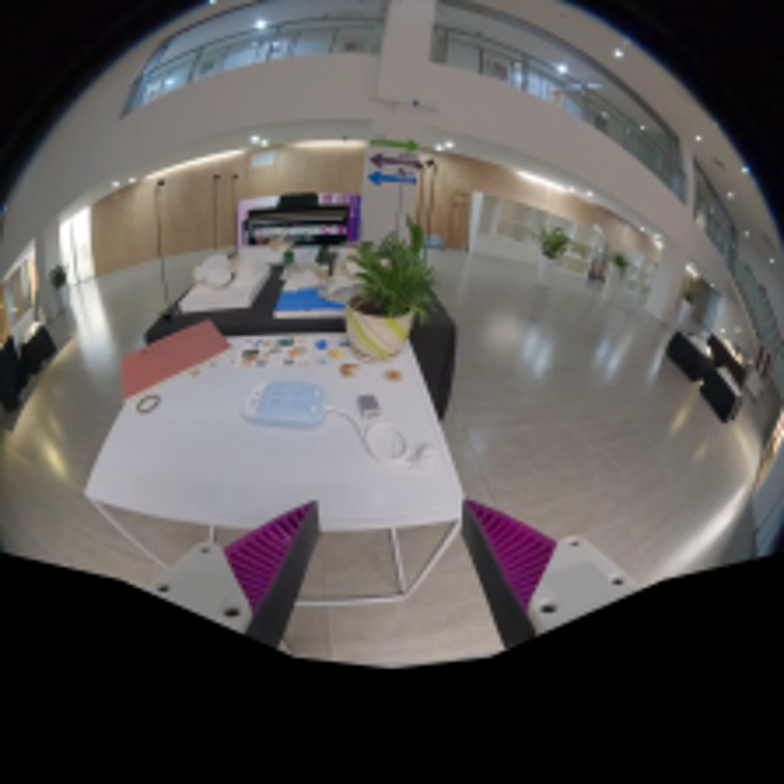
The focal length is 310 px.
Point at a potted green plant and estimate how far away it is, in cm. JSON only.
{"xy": [397, 285], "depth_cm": 69.2}
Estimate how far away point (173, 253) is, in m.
4.567
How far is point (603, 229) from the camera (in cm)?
515.6
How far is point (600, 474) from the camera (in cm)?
156.7
